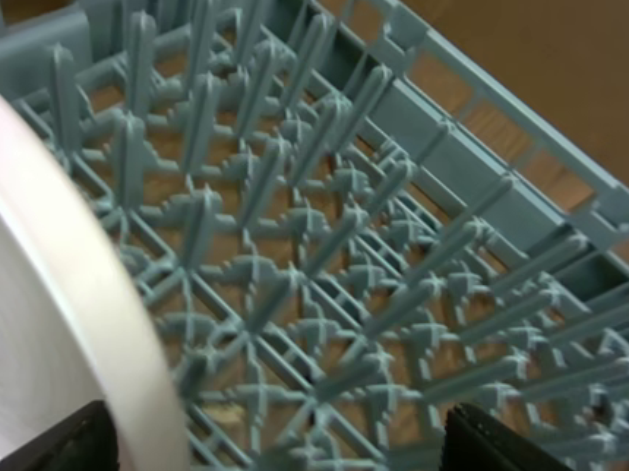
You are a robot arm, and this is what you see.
### Should you shift left or right to be lined up with the grey dish rack at pixel (401, 256)?
right

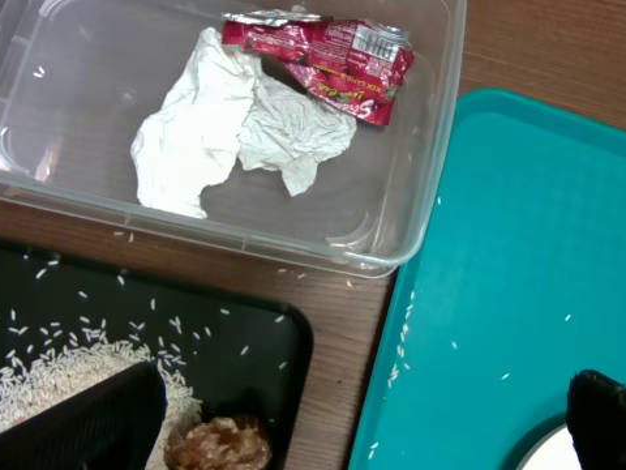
### Should you shift left or right to be lined up with the teal tray at pixel (575, 235)?
right

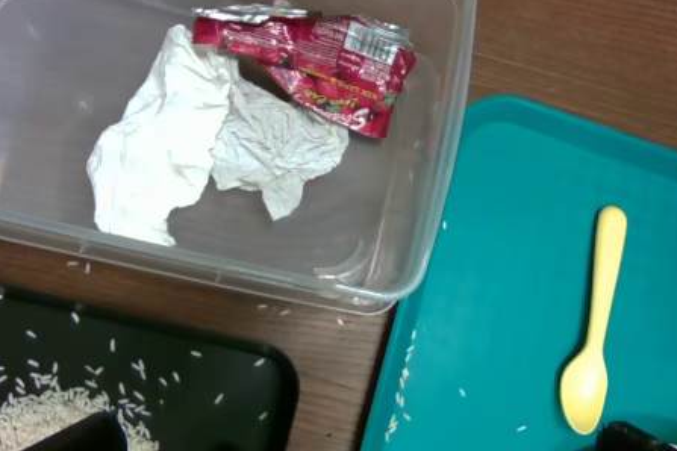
### Should you shift left or right to be lined up with the red wrapper at pixel (308, 53)?
left

